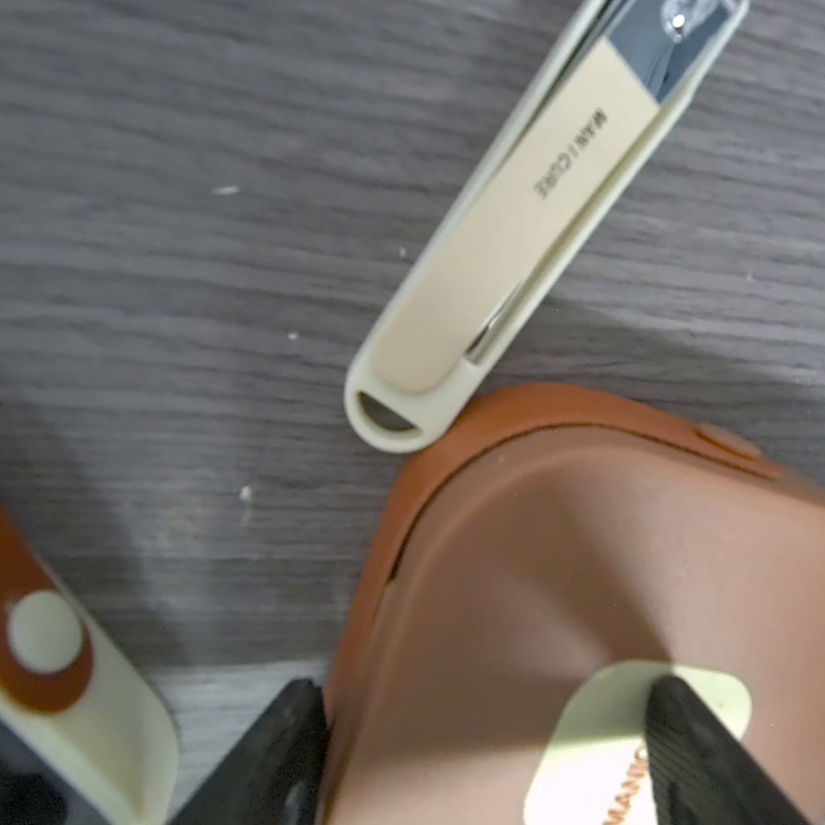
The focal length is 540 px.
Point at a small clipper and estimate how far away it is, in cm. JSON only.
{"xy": [665, 5], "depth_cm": 7.2}
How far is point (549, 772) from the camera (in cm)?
8.5
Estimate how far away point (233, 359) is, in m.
0.085
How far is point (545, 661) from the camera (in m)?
0.078
